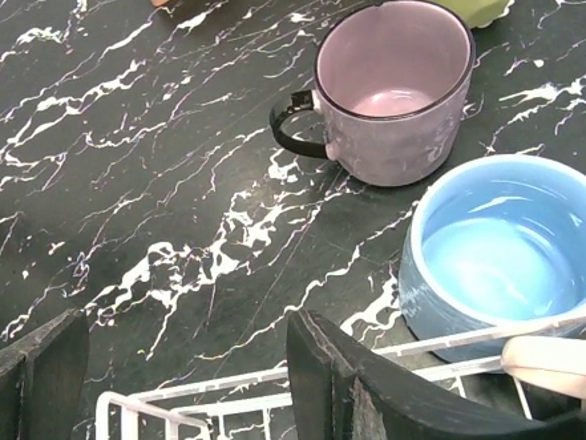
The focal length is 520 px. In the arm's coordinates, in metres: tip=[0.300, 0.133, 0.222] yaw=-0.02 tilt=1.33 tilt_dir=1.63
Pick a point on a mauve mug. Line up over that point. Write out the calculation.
Mauve mug: at (393, 65)
Spot straight below the gripper: (262, 386)
Gap right in the picture ≈ 0.089 m
Gap up in the picture ≈ 0.215 m
Picture right, in the arm's axes = (cos(yaw), sin(yaw)) = (cos(-0.02), sin(-0.02)) = (1.000, -0.020)
Picture up, in the arm's axes = (-sin(yaw), cos(yaw)) = (0.020, 1.000)
Move = gap right × picture right + gap up × picture up = 0.089 × (1.000, -0.020) + 0.215 × (0.020, 1.000) = (0.093, 0.213) m
Goal = tip + move = (0.300, 0.133) + (0.093, 0.213) = (0.393, 0.346) m
Distance to move = √(0.093² + 0.213²) = 0.232 m
Lined up to begin with (within 0.02 m)? 0.232 ≥ 0.02, so no
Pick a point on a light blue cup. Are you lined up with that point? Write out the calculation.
Light blue cup: at (514, 241)
Spot straight below the gripper: (262, 386)
Gap right in the picture ≈ 0.142 m
Gap up in the picture ≈ 0.095 m
Picture right, in the arm's axes = (cos(yaw), sin(yaw)) = (cos(-0.02), sin(-0.02)) = (1.000, -0.020)
Picture up, in the arm's axes = (-sin(yaw), cos(yaw)) = (0.020, 1.000)
Move = gap right × picture right + gap up × picture up = 0.142 × (1.000, -0.020) + 0.095 × (0.020, 1.000) = (0.144, 0.092) m
Goal = tip + move = (0.300, 0.133) + (0.144, 0.092) = (0.444, 0.225) m
Distance to move = √(0.144² + 0.092²) = 0.171 m
Lined up (within 0.02 m)? 0.171 ≥ 0.02, so no
